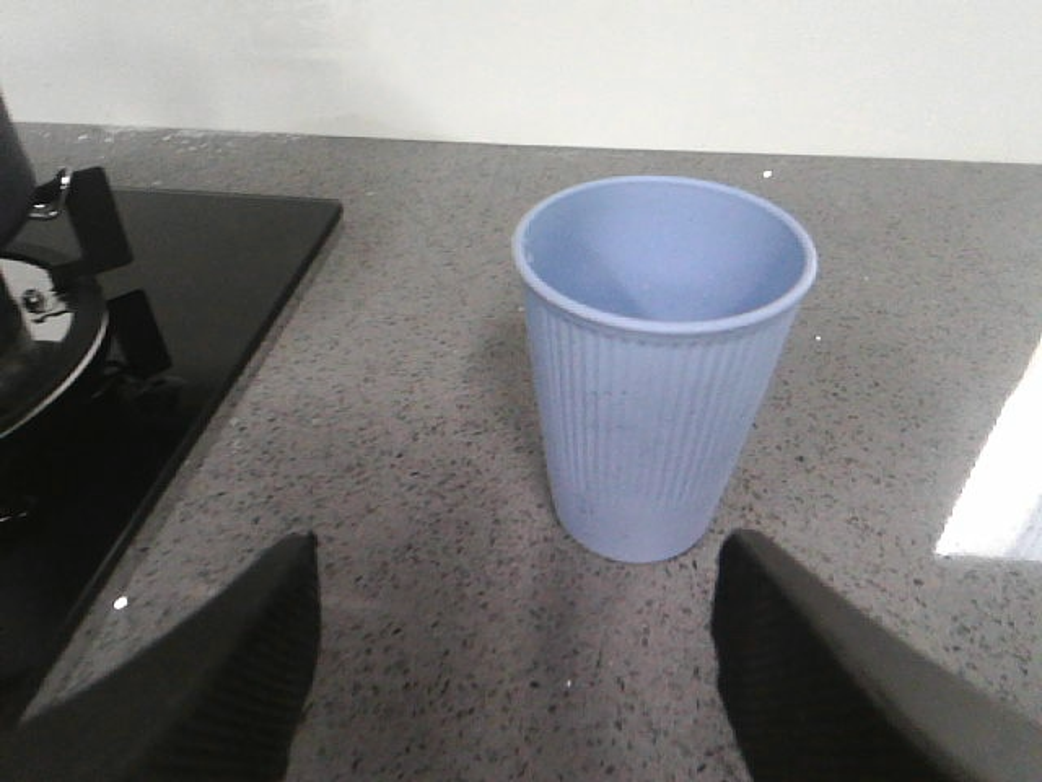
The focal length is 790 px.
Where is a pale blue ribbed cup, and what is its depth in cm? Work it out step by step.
Pixel: (668, 284)
Opposite edges: (556, 511), (696, 181)
Apparent span = √((696 − 556)² + (511 − 181)²) = 358 px
True span ≈ 11.4 cm
Depth = focal length × true span / apparent span = 790 × 11.4 / 358 = 25.2 cm
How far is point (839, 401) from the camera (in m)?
0.33
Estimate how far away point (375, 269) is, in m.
0.41
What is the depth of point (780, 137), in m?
0.50
